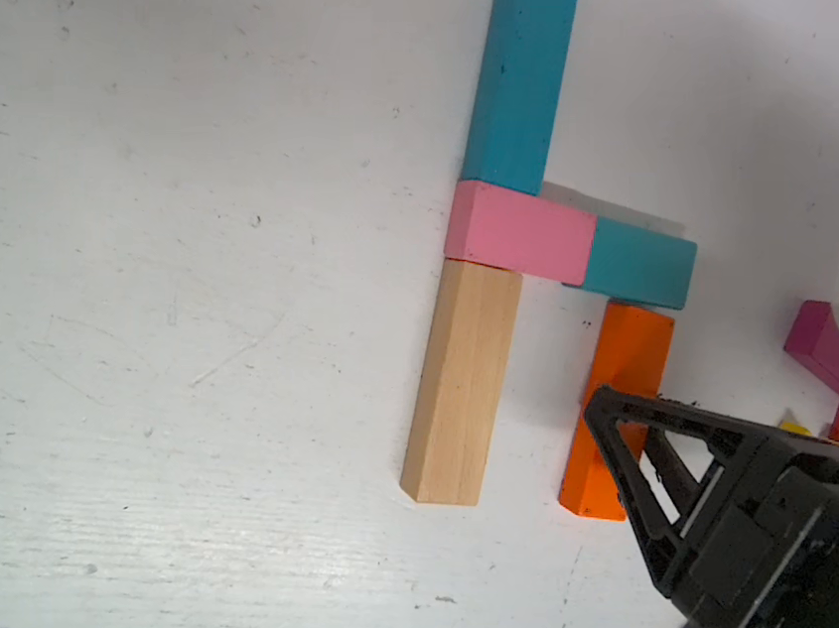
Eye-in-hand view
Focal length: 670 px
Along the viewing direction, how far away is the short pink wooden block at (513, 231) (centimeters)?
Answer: 25.9 cm.
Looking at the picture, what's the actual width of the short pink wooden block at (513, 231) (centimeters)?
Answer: 2.8 cm.
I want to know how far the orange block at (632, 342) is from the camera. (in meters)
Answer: 0.297 m.
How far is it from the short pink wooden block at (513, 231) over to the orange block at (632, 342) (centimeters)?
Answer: 8.4 cm.
